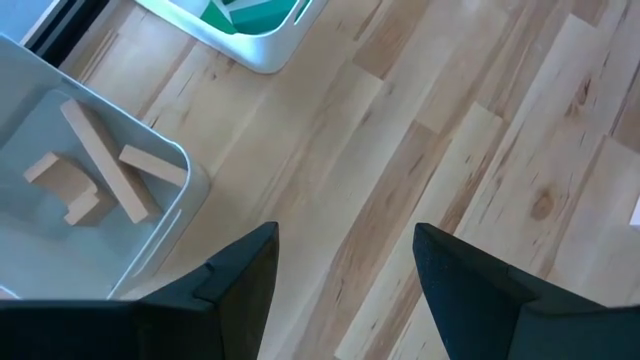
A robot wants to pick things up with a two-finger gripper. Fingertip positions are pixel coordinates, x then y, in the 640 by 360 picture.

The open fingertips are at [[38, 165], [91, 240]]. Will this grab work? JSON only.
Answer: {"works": true}

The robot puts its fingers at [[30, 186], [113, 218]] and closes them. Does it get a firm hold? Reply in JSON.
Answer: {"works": true}

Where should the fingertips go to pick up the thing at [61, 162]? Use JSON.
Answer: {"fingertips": [[63, 145], [94, 238]]}

